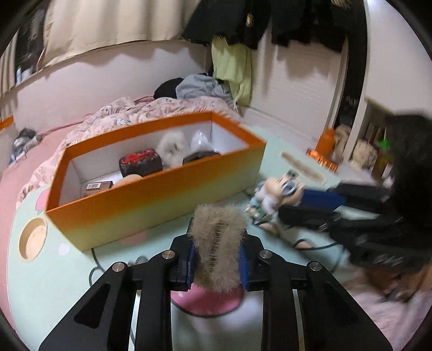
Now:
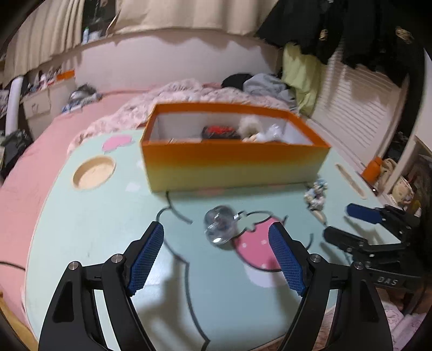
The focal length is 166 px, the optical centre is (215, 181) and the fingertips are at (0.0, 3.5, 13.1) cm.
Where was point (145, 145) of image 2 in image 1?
[49, 211]
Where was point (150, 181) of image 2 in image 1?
[73, 243]
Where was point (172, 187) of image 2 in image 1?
[95, 243]
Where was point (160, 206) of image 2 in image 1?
[90, 267]
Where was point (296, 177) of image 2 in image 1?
[233, 188]
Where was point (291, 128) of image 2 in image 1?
[219, 131]
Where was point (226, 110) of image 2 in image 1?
[146, 129]
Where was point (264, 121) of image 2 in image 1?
[187, 130]
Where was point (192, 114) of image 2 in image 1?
[109, 146]
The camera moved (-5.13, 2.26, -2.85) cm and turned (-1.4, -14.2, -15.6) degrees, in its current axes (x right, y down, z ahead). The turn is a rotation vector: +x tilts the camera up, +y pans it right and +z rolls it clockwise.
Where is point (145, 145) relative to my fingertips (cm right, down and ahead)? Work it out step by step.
Match in image 1: (49, 211)
Lens distortion: too large to triangulate
Depth ≈ 14.3 cm
Right of the camera ≈ -6.5 cm
Down from the camera ≈ -3.4 cm
Offset = (right, down, depth) - fingertips = (-6.5, -3.4, 14.3) - (0.0, 3.5, 13.1) = (-6.5, -6.9, 1.2) cm
If I closed now, would that point be between the fingertips? no
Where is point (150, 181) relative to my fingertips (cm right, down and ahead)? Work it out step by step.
Match in image 1: (73, 243)
Lens distortion: too large to triangulate
Depth ≈ 17.6 cm
Right of the camera ≈ -7.2 cm
Down from the camera ≈ 0.1 cm
Offset = (right, down, depth) - fingertips = (-7.2, 0.1, 17.6) - (0.0, 3.5, 13.1) = (-7.2, -3.4, 4.5) cm
If I closed now, would that point be between the fingertips? no
